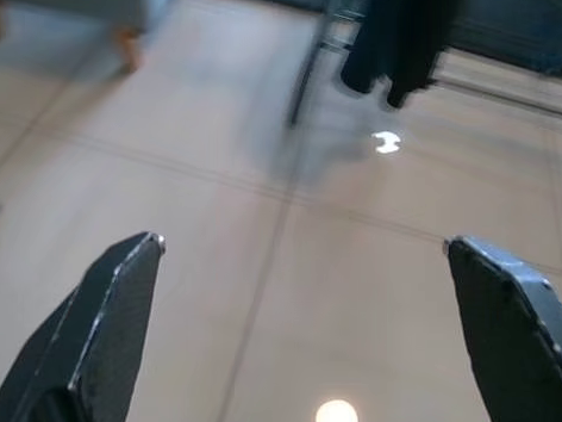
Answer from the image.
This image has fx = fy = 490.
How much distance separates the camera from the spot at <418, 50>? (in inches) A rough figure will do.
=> Approx. 34 inches.
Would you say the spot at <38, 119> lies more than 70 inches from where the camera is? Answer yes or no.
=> No.
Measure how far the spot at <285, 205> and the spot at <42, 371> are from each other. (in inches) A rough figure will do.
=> Approx. 34 inches.
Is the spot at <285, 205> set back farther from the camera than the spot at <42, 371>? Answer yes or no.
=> Yes.
